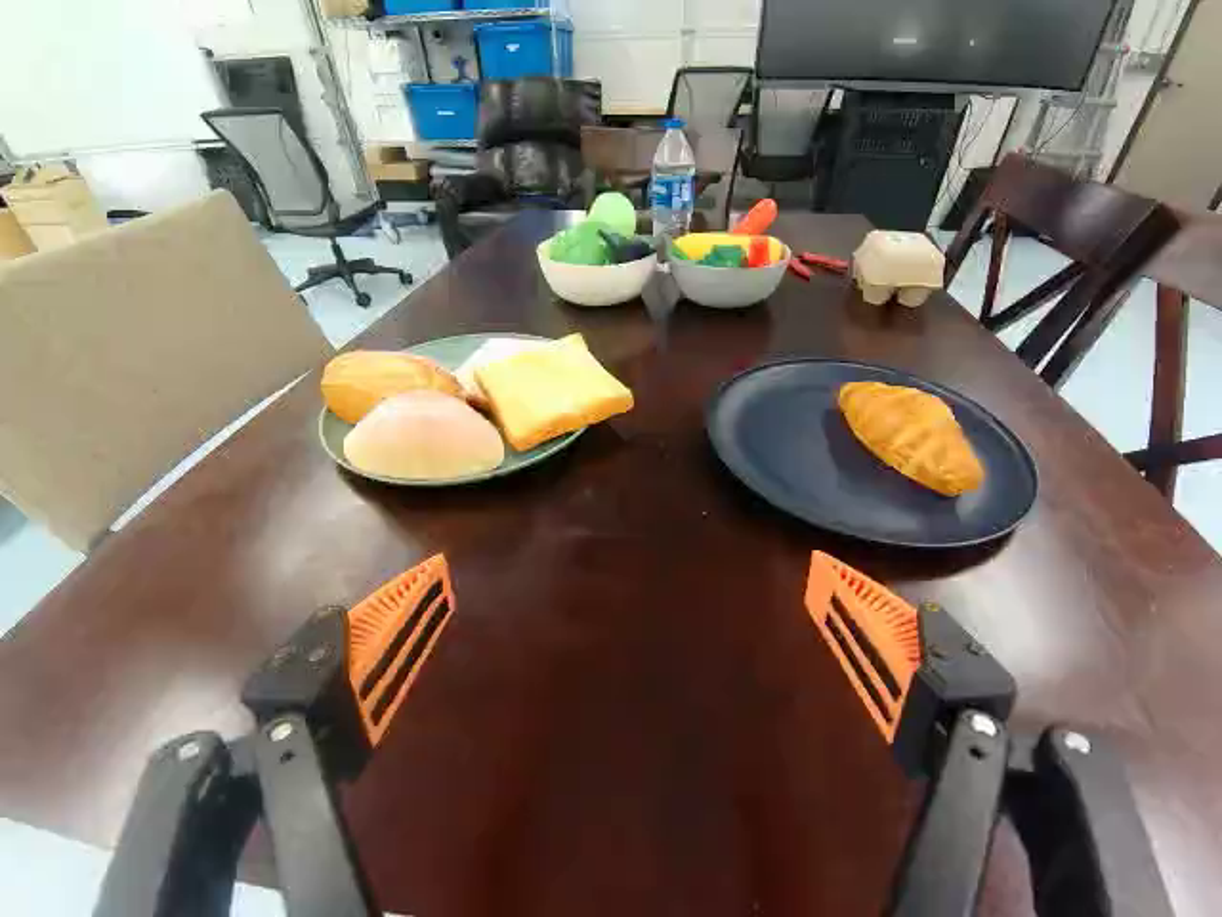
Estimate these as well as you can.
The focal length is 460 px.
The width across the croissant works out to 70 millimeters.
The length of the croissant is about 131 millimeters.
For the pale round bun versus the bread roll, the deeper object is the bread roll.
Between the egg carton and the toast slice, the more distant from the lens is the egg carton.
